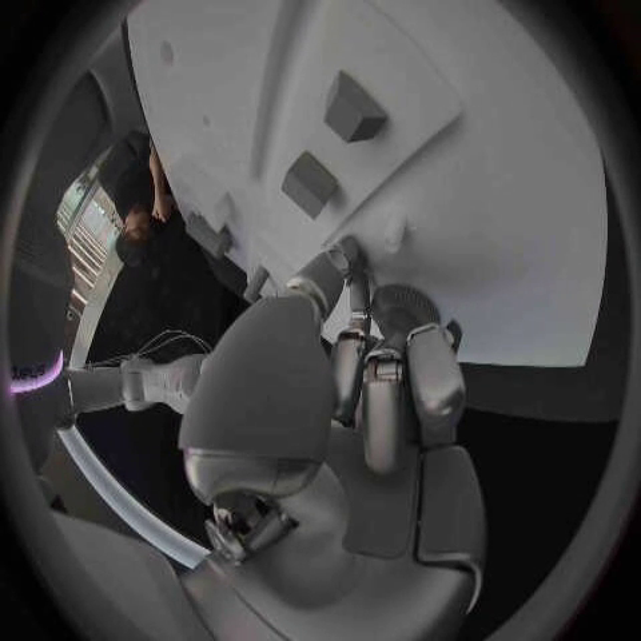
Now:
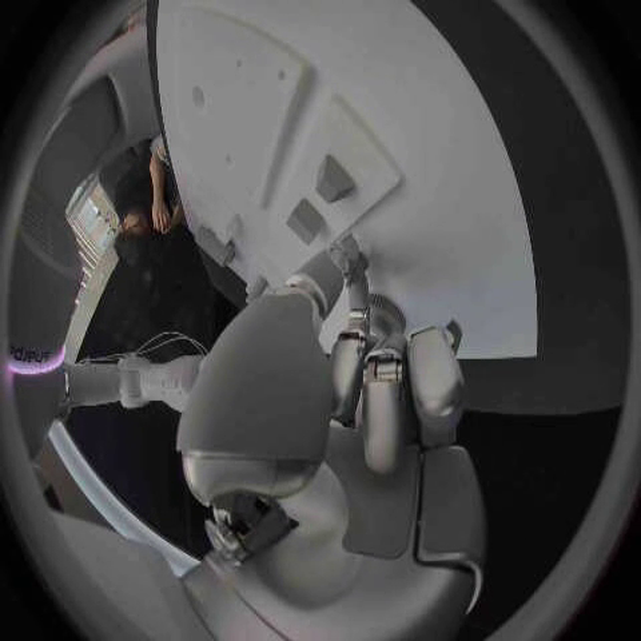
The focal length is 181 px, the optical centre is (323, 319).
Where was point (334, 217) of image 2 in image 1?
[352, 173]
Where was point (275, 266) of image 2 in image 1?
[276, 252]
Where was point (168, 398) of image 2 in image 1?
[170, 400]
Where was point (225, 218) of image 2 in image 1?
[214, 198]
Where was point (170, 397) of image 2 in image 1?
[171, 399]
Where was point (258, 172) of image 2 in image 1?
[243, 127]
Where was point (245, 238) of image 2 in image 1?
[238, 220]
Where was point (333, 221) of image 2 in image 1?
[349, 181]
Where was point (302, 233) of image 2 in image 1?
[306, 202]
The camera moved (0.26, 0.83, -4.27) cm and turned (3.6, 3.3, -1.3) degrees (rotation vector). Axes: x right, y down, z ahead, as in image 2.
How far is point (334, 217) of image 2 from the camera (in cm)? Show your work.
In image 1: (352, 173)
Lens distortion: too large to triangulate
Depth by eye ≈ 12.1 cm
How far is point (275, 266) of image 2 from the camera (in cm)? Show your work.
In image 1: (276, 252)
Lens distortion: too large to triangulate
Depth by eye ≈ 22.8 cm
